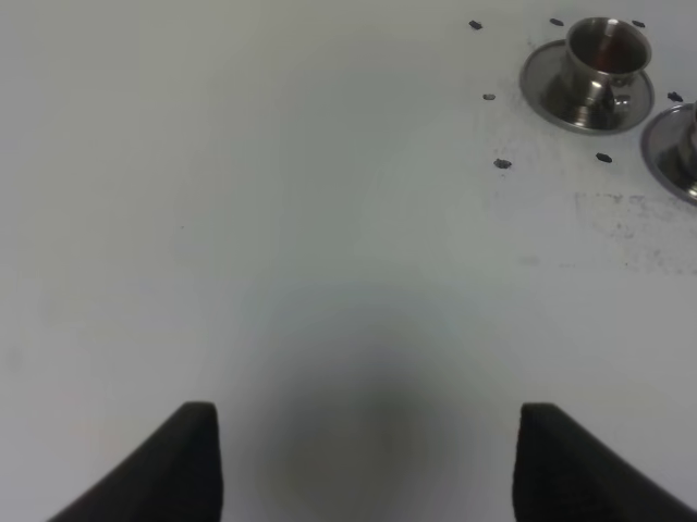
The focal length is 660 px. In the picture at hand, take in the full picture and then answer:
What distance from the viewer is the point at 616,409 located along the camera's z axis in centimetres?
34.9

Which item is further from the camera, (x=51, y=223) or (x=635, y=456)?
(x=51, y=223)

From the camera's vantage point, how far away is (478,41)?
0.51 metres

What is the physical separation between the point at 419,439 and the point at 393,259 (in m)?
0.11

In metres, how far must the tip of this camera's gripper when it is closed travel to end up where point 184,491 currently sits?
0.04

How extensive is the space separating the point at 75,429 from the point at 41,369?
0.04m

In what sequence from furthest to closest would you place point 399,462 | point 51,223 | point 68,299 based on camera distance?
point 51,223
point 68,299
point 399,462

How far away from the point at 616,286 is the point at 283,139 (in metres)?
0.23

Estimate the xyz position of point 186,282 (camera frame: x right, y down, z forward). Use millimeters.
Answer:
(-96, 10, 378)

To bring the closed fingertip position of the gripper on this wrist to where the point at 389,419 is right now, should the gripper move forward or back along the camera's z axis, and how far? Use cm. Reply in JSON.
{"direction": "forward", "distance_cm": 21.6}

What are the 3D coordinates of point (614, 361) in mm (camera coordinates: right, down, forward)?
(142, 53, 365)

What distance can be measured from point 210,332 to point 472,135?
0.730ft

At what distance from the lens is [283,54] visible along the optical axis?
489 mm

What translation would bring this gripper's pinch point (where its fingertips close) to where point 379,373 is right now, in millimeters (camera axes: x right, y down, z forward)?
(10, 28, 230)

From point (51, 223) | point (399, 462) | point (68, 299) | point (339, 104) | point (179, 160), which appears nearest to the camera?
point (399, 462)

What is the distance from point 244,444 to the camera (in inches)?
12.96

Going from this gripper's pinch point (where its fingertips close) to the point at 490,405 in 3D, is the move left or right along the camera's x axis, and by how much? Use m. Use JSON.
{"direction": "right", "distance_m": 0.068}

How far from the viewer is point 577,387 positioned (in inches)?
13.97

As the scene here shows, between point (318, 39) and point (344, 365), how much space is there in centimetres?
26.8

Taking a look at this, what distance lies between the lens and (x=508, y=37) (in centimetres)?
51.0

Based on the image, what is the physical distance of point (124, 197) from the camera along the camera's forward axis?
0.41 metres

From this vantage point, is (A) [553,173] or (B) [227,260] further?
(A) [553,173]

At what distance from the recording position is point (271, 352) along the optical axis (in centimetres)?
35.7

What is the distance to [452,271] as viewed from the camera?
1.287 feet

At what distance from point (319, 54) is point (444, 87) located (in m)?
0.10

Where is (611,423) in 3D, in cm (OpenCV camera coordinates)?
(13.3, 8.2, 34.5)

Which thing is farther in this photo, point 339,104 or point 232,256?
point 339,104
